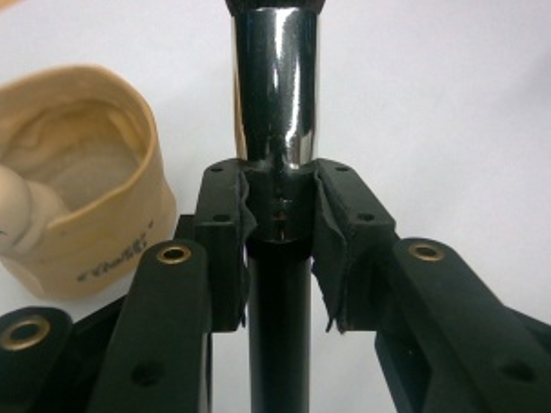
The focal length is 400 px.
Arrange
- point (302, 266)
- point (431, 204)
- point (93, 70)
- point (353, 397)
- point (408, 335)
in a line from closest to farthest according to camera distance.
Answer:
point (408, 335)
point (302, 266)
point (93, 70)
point (353, 397)
point (431, 204)

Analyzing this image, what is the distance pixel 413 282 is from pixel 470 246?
0.186 meters

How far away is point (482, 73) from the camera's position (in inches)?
11.31

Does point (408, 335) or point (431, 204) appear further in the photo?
point (431, 204)

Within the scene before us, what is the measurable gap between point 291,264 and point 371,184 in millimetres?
159

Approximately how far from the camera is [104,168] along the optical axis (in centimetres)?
19.8

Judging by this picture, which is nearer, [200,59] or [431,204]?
[431,204]

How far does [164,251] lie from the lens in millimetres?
73

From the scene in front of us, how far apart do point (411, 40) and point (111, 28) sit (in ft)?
0.698

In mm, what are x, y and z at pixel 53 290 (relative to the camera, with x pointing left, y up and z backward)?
(93, -35, -159)

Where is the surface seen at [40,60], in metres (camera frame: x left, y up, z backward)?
(0.152, 0.094, -0.246)

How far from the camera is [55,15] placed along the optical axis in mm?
263

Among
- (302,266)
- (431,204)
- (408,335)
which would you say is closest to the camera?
(408,335)

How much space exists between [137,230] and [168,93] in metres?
0.119

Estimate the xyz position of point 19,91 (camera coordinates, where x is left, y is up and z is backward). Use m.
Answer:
(0.099, 0.044, -0.145)

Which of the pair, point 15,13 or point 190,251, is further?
point 15,13

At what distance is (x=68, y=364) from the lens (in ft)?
0.190

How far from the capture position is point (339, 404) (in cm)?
18.5

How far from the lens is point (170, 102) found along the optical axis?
24.4 cm

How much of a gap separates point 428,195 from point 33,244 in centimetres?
20.6

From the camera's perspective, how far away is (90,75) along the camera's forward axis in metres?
0.153

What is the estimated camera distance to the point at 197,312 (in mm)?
59
